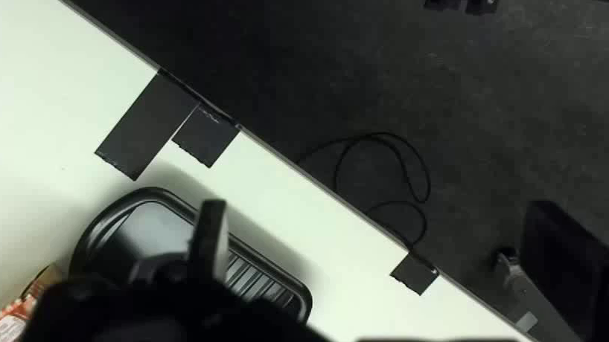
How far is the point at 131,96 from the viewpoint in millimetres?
520

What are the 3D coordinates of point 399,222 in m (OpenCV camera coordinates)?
(0.270, 0.147, 1.596)

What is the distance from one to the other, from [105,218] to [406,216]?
116.5 centimetres

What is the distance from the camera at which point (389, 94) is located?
1442mm

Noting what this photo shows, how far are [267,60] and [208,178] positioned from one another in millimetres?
855

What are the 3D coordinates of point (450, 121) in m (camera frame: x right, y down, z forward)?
(0.390, -0.134, 1.492)

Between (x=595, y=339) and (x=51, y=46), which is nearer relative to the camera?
(x=595, y=339)

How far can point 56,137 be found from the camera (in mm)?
524

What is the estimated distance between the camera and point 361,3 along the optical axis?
134.0 cm

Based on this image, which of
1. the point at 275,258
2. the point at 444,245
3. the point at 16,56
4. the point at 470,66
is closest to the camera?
the point at 16,56

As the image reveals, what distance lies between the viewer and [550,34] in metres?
1.42

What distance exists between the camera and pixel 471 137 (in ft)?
4.97

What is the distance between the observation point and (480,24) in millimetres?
1393

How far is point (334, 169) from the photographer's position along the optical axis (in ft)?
4.95

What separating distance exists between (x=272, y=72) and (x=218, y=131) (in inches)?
33.90

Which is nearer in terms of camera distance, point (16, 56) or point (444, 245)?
point (16, 56)

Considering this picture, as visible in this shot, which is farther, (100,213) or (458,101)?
(458,101)

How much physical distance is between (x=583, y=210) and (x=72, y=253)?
1.49m

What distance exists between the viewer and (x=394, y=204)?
1572 mm

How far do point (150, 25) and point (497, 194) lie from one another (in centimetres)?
105.1

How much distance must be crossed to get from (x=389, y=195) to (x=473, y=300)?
89.3 centimetres

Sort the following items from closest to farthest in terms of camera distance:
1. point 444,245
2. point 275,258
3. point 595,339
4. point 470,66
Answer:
point 595,339
point 275,258
point 470,66
point 444,245

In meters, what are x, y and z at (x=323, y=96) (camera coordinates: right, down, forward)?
(0.048, -0.196, 1.425)
